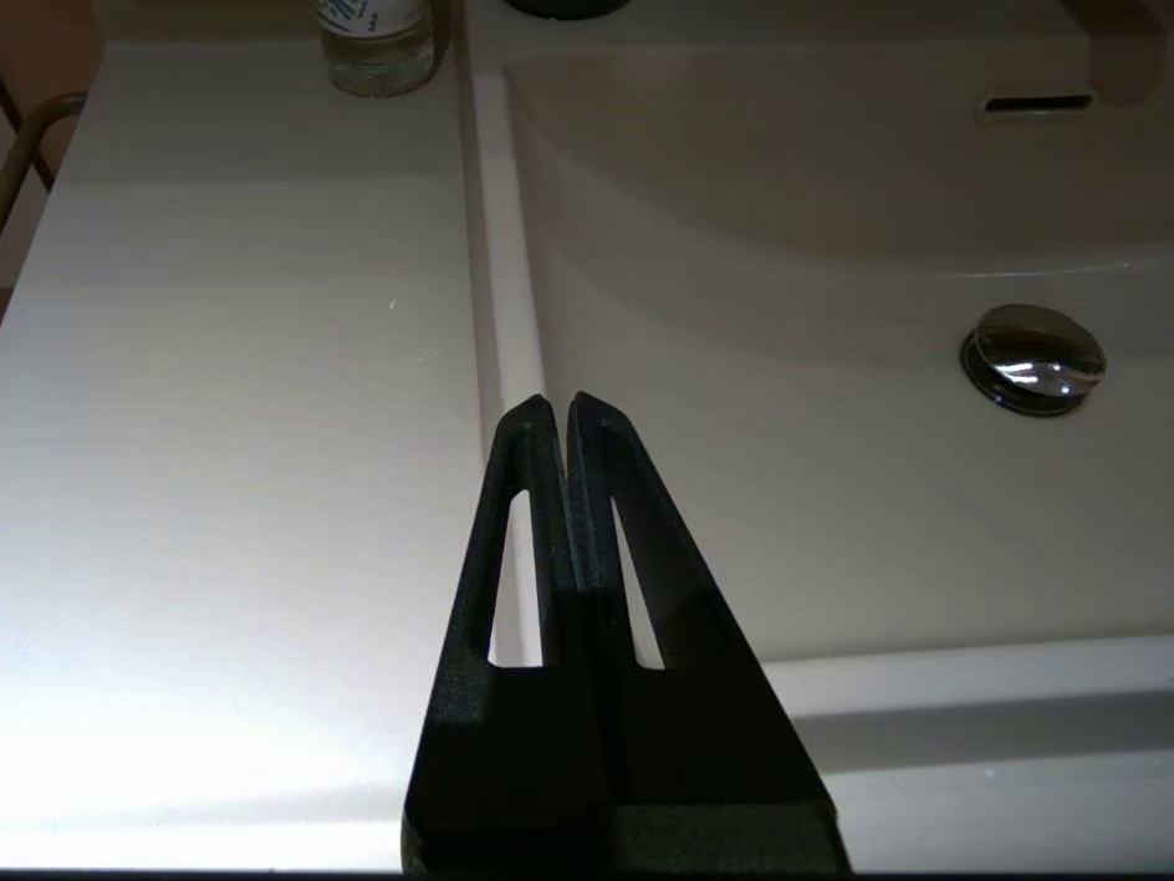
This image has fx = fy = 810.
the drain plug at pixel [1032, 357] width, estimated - 6.9 centimetres
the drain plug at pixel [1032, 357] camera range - 45.4 centimetres
